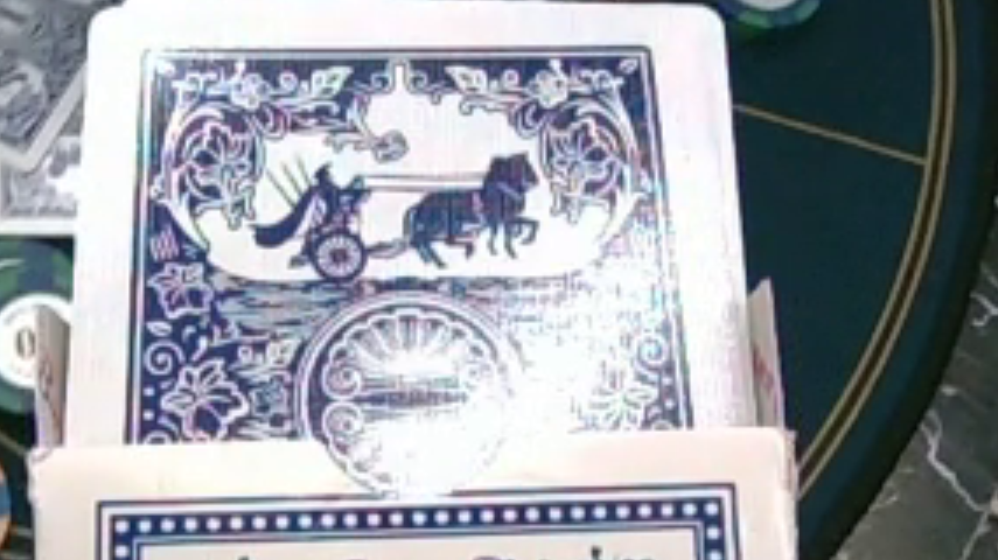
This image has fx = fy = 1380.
- Test: the blue-backed card at (407, 236) width greater than 10 cm? True or false?
- False.
- Depth reading at the blue-backed card at (407, 236), in cm?
- 13.4 cm.
